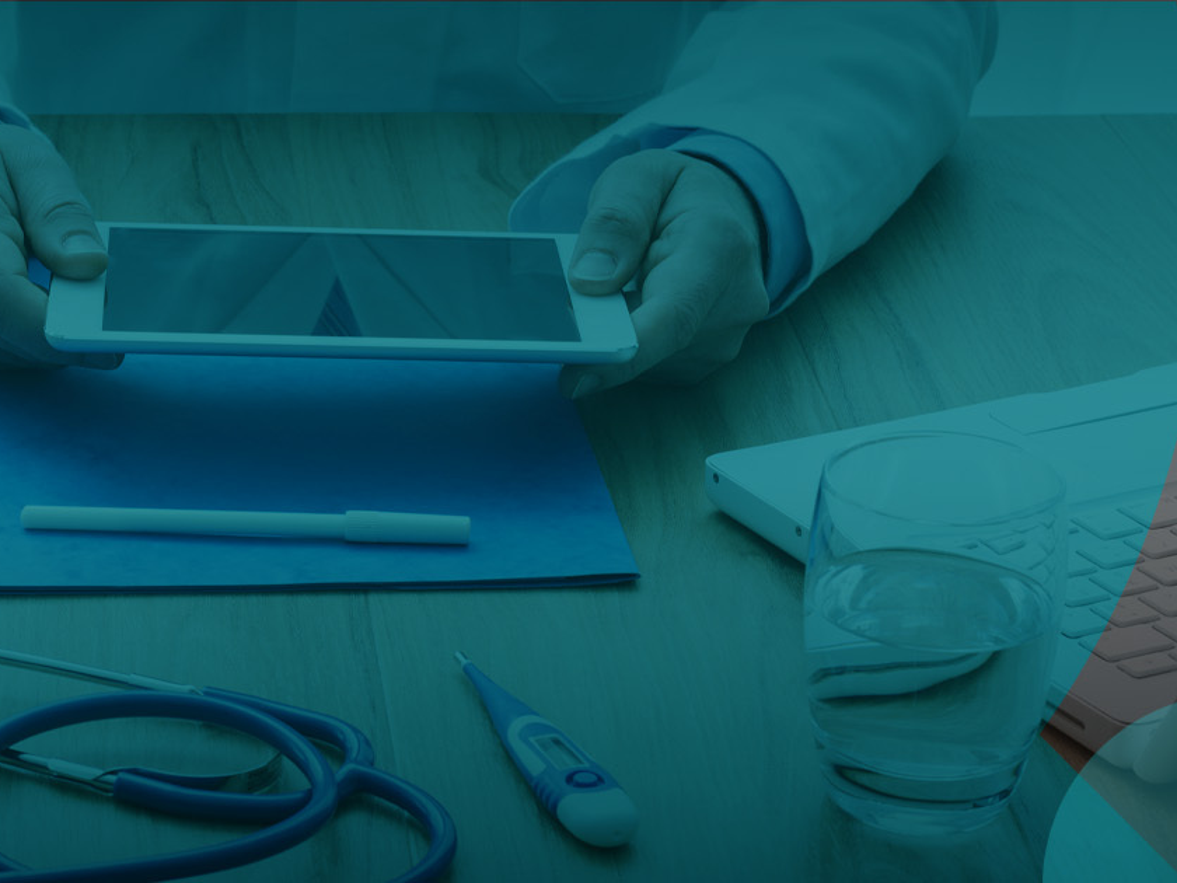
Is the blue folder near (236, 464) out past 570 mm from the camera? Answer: yes
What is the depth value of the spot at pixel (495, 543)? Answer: 724 mm
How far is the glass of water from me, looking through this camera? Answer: 596 mm
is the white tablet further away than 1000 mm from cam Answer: no
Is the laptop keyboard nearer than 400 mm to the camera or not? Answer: no
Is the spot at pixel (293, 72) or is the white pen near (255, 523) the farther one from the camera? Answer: the spot at pixel (293, 72)
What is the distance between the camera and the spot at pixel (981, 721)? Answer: 587 mm
